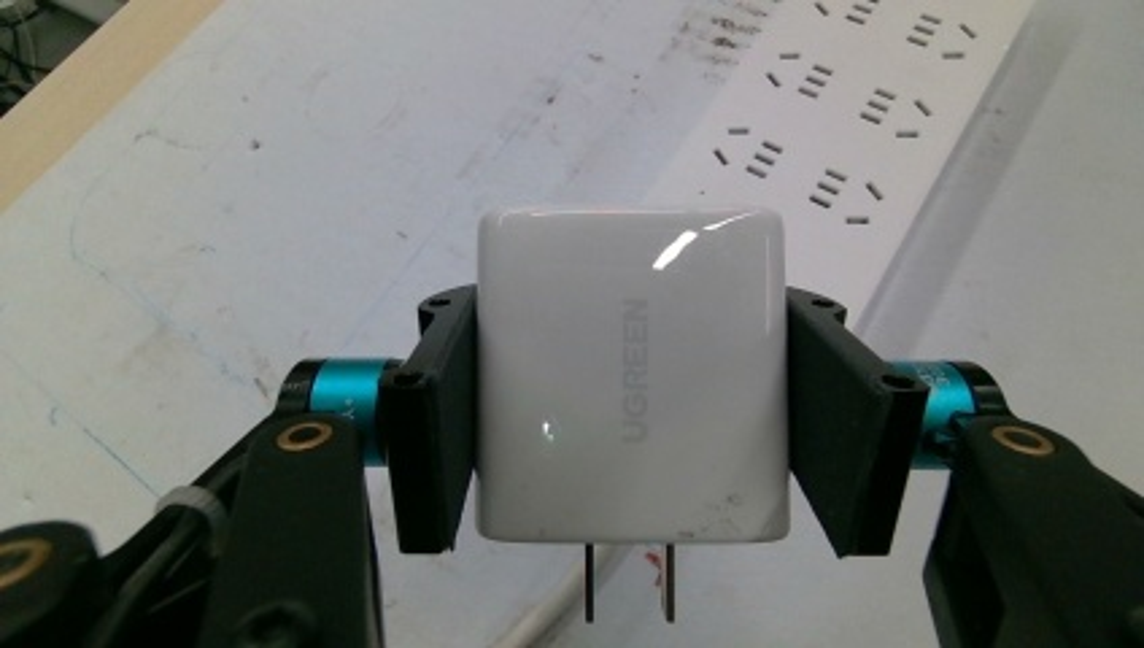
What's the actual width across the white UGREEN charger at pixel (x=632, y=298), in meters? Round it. 0.04 m.
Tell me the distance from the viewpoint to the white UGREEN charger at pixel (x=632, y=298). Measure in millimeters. 77 mm.
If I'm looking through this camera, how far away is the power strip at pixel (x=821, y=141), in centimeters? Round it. 22 cm.
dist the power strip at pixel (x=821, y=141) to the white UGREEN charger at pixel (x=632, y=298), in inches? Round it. 7 in.
